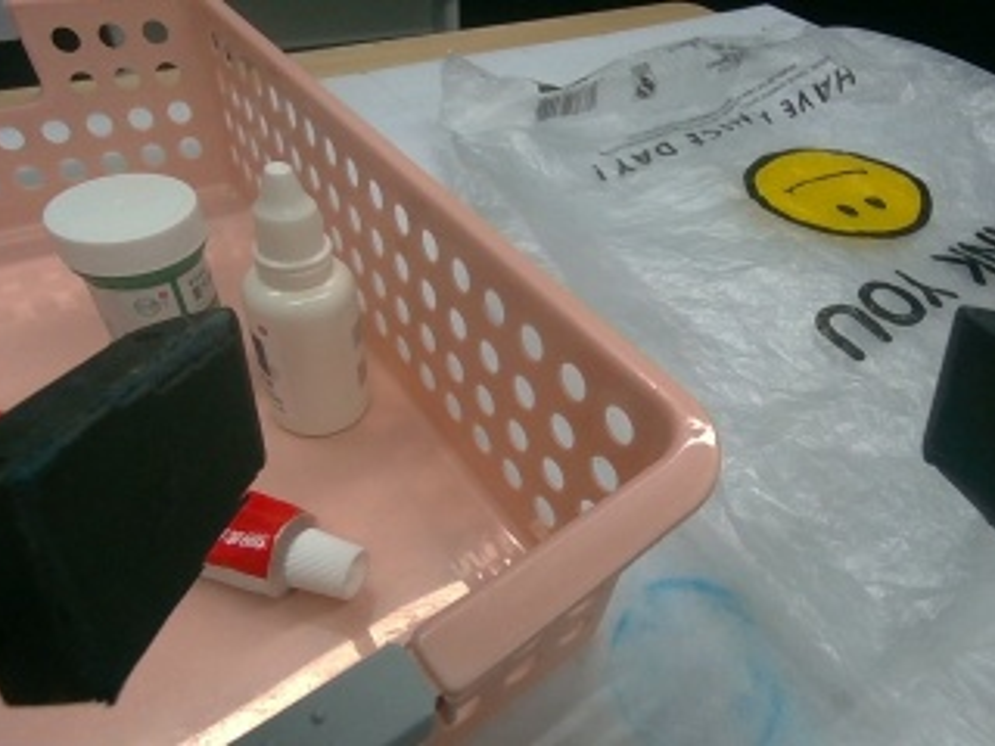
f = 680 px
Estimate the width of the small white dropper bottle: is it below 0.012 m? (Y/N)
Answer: N
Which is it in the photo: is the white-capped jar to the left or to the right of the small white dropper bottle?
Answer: left
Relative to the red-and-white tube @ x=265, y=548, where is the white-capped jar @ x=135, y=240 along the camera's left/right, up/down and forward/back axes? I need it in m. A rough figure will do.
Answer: left by 0.05 m / up by 0.08 m / forward by 0.03 m
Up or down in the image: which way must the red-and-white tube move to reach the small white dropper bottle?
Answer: up
